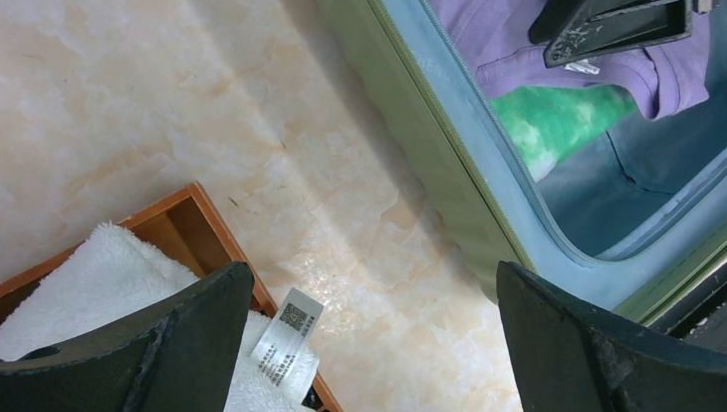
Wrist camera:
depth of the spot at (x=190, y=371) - 3.9 in
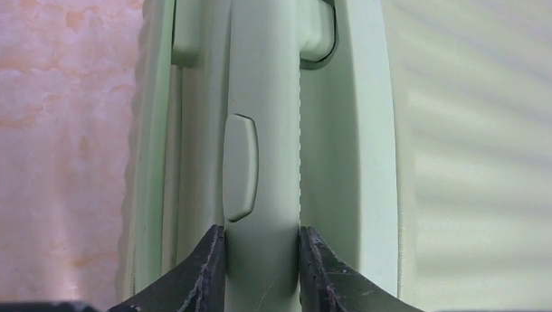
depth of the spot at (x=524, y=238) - 9.3 in
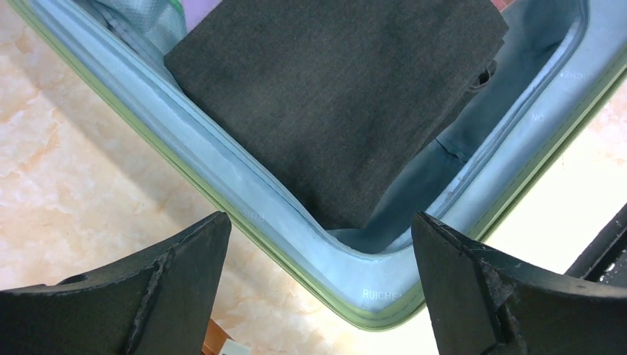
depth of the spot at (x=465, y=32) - 10.2 in
